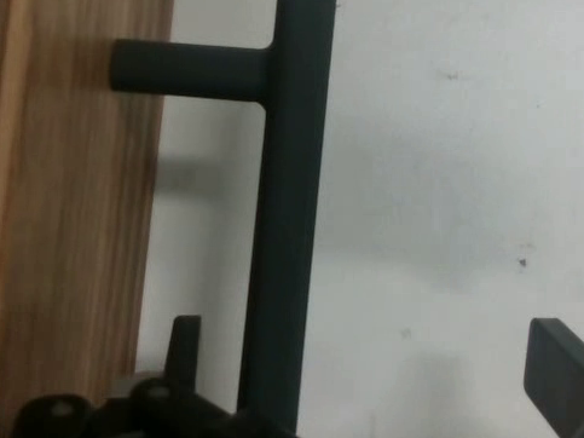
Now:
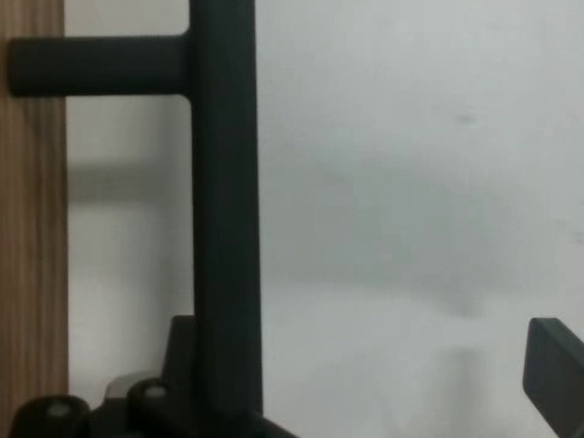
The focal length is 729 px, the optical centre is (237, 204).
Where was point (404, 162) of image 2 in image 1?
out of view
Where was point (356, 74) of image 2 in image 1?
out of view
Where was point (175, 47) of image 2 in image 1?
moved
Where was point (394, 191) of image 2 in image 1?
out of view
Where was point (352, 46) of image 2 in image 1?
out of view
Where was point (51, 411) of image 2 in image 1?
on the gripper
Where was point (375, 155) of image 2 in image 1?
out of view
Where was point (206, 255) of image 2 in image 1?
moved
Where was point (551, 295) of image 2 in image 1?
out of view
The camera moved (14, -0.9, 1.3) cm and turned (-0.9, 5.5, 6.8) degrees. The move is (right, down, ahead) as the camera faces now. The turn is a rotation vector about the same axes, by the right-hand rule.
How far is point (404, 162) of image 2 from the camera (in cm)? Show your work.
In image 1: out of view, so can't triangulate
Depth ≈ 23.9 cm
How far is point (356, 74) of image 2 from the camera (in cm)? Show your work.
In image 1: out of view, so can't triangulate
Depth ≈ 24.1 cm
